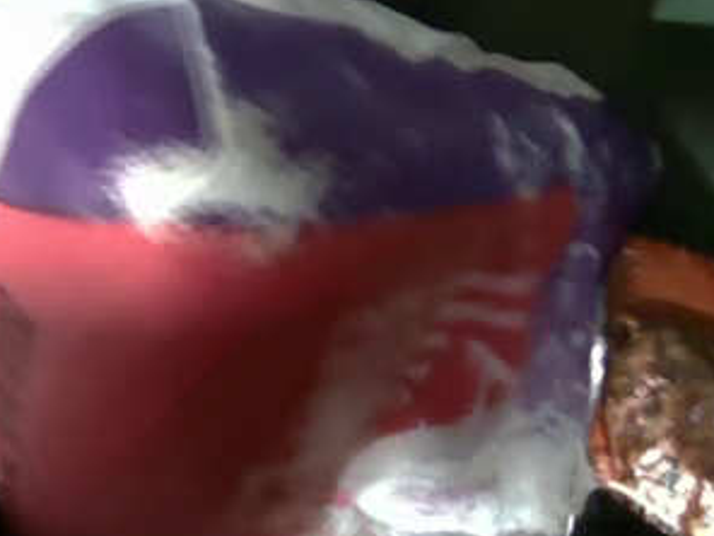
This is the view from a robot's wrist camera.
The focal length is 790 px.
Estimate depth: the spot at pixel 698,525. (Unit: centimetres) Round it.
Depth: 14 centimetres.
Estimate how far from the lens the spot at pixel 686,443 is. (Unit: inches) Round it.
It's about 5 inches away.
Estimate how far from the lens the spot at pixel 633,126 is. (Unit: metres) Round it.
Depth: 0.16 metres.
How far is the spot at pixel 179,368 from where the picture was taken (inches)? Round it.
It's about 3 inches away.
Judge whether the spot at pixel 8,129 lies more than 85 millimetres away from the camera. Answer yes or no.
No
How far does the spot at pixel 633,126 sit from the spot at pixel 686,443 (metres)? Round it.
Around 0.06 metres, point to point.
